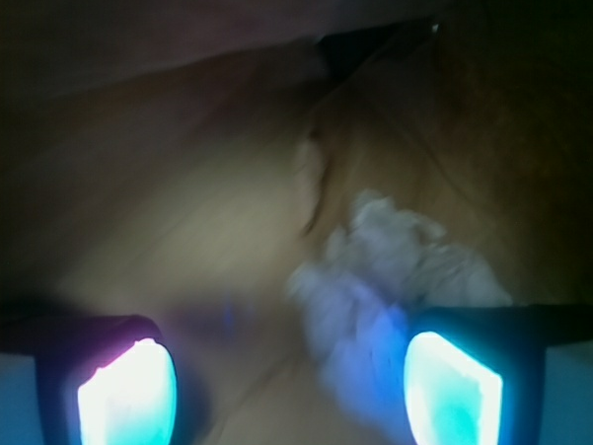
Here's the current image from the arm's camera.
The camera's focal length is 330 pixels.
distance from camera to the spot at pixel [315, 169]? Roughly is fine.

About 11 cm

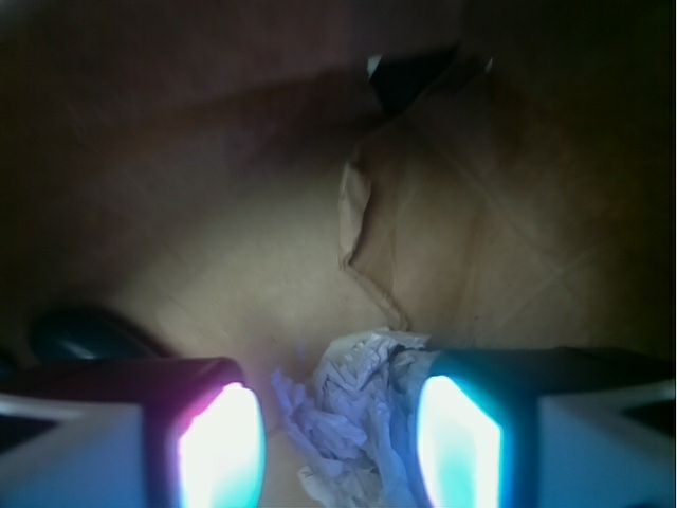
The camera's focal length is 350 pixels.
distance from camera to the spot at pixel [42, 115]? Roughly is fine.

About 7 cm

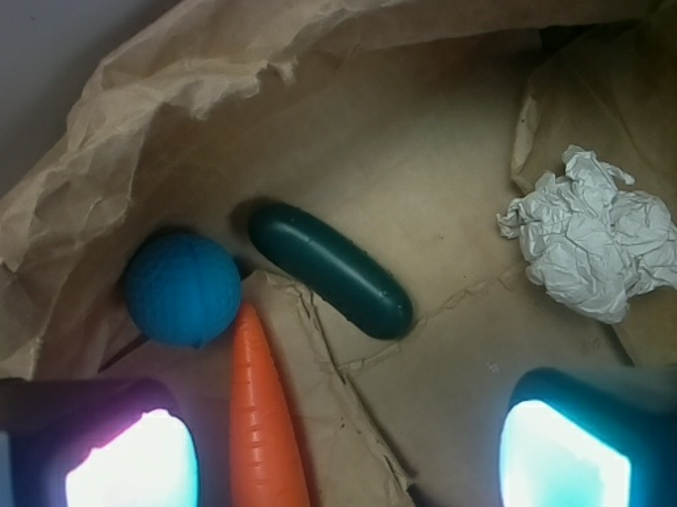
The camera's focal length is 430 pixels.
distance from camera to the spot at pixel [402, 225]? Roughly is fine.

About 18 cm

